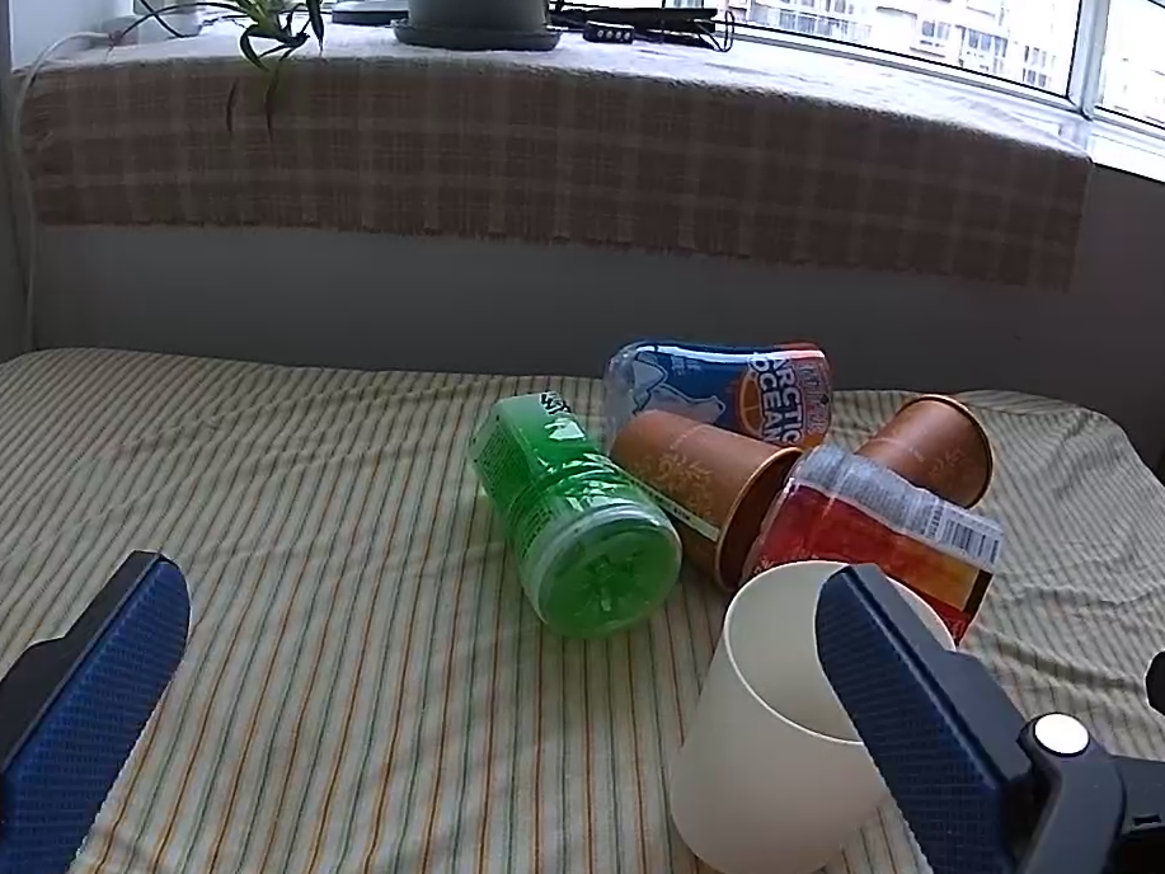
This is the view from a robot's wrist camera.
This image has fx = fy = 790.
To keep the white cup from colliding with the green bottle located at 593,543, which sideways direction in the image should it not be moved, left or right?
left
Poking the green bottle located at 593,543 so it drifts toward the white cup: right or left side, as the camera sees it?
left
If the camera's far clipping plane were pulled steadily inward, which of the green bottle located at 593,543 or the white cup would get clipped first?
the green bottle
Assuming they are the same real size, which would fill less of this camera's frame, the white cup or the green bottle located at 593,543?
the green bottle
